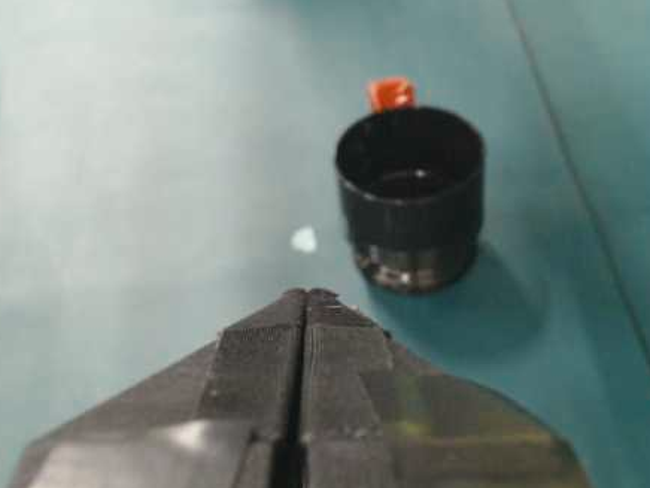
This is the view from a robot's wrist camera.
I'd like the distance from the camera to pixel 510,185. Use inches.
Approximately 20.6 in.
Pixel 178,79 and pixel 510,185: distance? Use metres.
It comes to 0.247 m.
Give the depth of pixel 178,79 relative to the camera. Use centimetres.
I'd estimate 64.1 cm.
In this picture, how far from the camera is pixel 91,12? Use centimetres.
72.3 cm from the camera.
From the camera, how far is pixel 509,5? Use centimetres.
I'd say 66.5 cm.
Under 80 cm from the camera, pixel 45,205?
Yes
